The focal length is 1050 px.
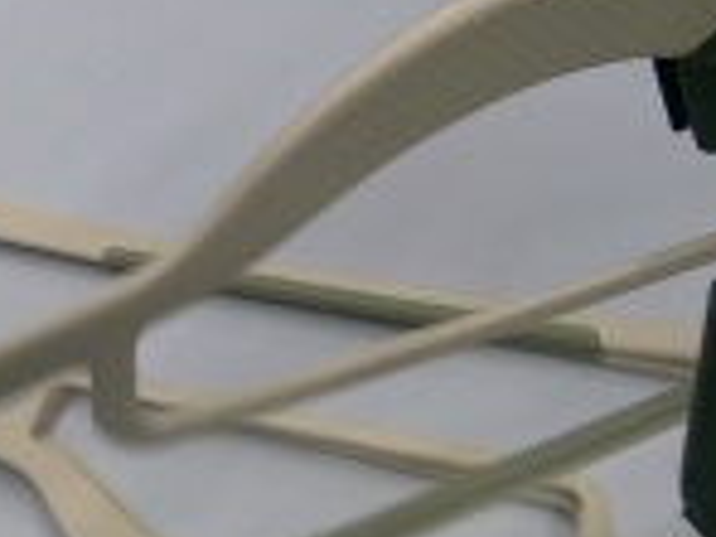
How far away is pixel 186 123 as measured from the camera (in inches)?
15.07

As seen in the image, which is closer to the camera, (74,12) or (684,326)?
(684,326)

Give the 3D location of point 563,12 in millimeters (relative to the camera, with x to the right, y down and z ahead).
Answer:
(28, -36, 154)

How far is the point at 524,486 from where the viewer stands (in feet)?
0.93

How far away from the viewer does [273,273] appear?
0.33 metres

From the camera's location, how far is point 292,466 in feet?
0.93

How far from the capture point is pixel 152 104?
1.282ft

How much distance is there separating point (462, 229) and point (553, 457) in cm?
9.3

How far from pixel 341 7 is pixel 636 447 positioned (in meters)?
0.23

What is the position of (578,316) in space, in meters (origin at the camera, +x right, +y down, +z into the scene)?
(0.064, 0.015, 0.329)

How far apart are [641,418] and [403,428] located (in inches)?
2.47

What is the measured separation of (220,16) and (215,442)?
21.3 cm

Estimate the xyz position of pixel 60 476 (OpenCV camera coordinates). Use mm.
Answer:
(-79, 55, 270)

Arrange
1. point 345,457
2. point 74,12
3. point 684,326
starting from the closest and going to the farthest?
point 345,457 < point 684,326 < point 74,12

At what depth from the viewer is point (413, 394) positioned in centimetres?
30.5

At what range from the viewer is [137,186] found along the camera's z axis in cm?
35.7

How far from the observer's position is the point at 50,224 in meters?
0.34

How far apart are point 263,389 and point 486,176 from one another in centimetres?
12.4

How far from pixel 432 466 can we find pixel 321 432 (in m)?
0.03

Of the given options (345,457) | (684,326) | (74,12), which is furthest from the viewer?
(74,12)

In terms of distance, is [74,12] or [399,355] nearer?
[399,355]

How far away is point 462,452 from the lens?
0.952 feet
